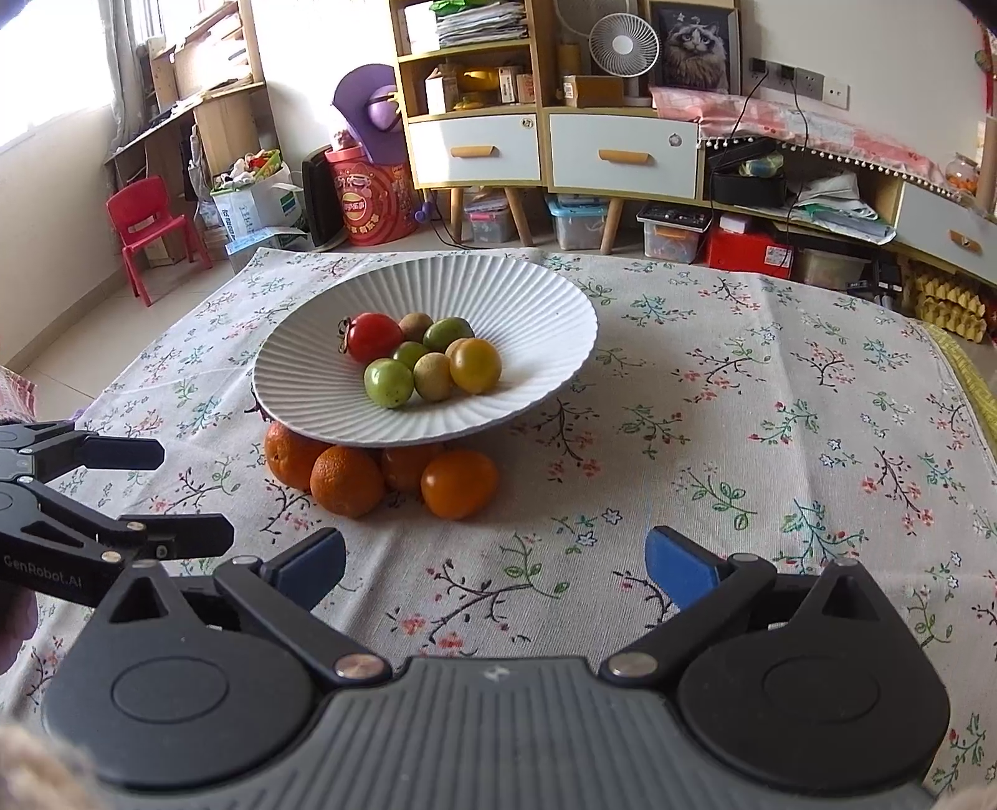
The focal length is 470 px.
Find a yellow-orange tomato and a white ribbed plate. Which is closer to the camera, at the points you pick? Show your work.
Yellow-orange tomato: pixel (458, 479), depth ≈ 20.6 cm
White ribbed plate: pixel (538, 319), depth ≈ 29.4 cm
Compare the depths: 20.6 < 29.4
Closer to the camera: yellow-orange tomato
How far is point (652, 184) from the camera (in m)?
0.97
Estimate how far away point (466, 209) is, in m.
1.25
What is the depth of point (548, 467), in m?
0.23
